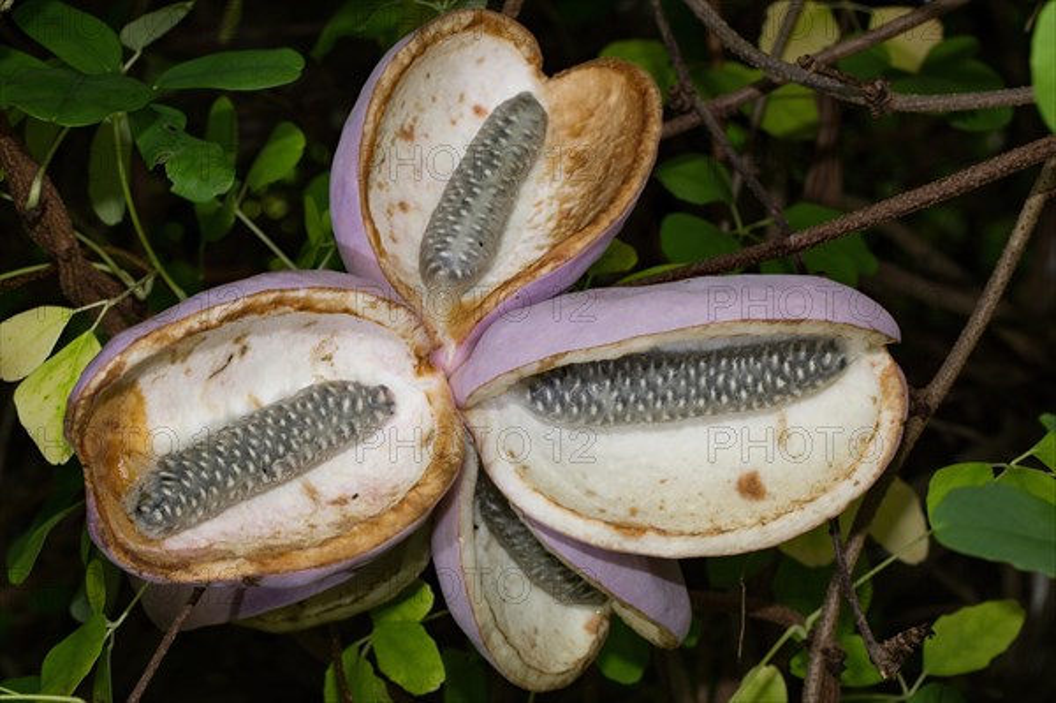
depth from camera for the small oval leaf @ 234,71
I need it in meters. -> 0.463 m
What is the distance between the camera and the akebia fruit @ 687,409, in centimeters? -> 44.8 cm
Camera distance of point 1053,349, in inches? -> 25.8 in
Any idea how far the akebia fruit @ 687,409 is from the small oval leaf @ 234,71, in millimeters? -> 114 mm
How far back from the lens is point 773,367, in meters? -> 0.445 m
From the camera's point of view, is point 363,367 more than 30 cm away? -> yes
